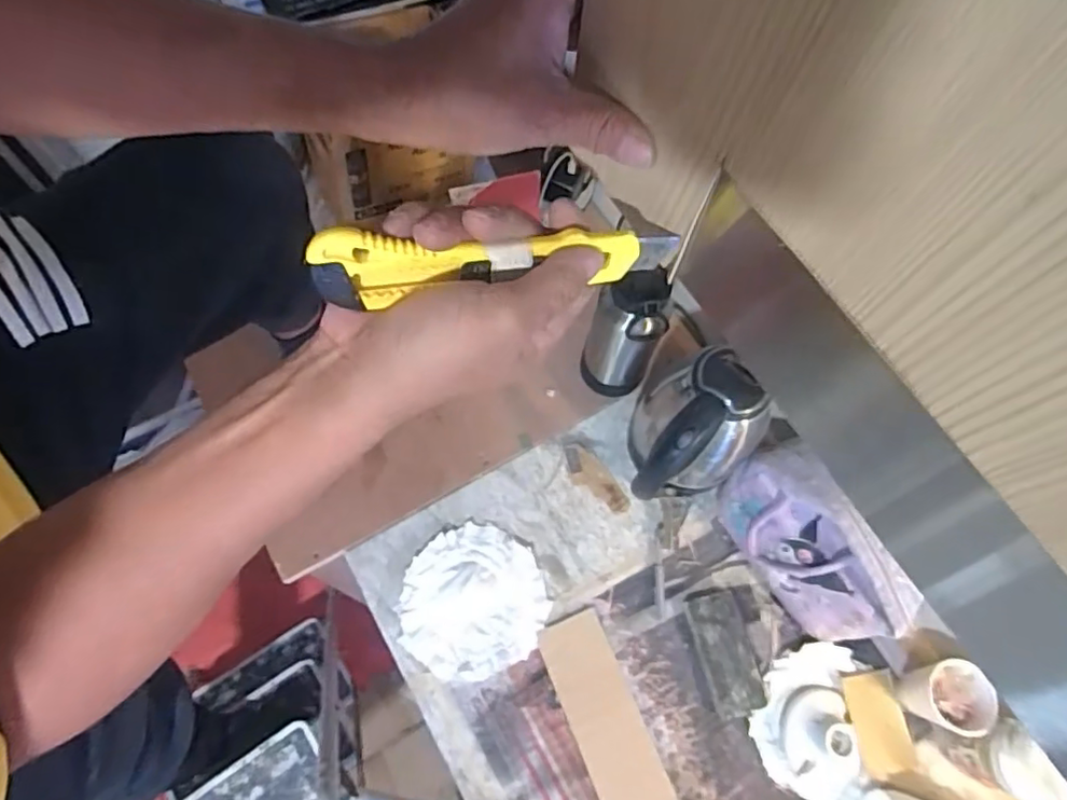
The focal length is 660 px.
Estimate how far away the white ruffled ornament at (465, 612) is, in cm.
82.7
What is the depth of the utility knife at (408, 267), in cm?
28.5
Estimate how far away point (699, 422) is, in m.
0.744
